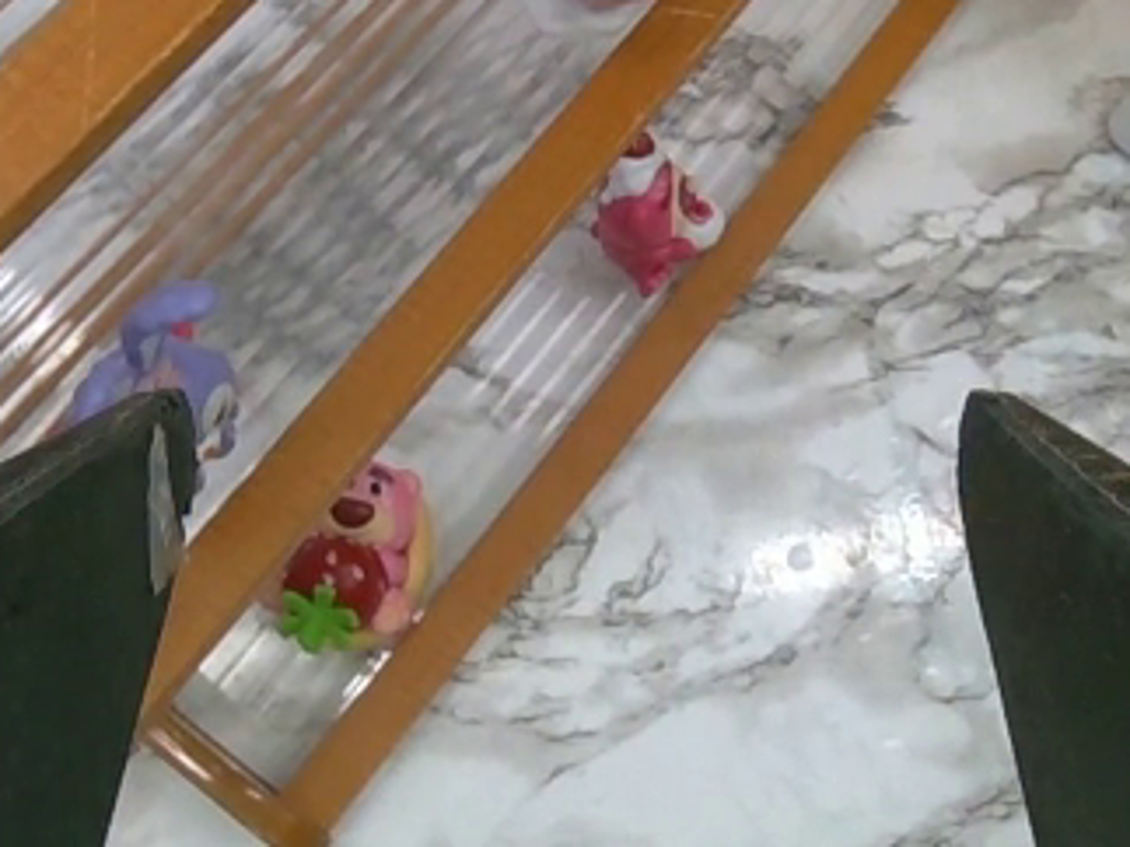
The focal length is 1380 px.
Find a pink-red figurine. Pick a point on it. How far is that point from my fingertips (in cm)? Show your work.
Where the fingertips would meet: at (569, 428), depth ≈ 14.9 cm
Pink-red figurine: at (655, 215), depth ≈ 47.5 cm
Ahead = object depth - fingertip depth = 47.5 - 14.9 = 32.6 cm
Right of the fingertips ≈ 1.6 cm
Down from the fingertips ≈ -3.2 cm
Straight-line distance = sqrt(ahead^2 + right^2 + down^2) = sqrt(32.6^2 + 1.6^2 + (-3.2)^2) = 32.8 cm
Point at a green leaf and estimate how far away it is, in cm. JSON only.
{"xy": [320, 624], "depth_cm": 41.3}
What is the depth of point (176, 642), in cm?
32.0
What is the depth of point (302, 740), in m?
0.45
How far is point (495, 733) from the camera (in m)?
0.47
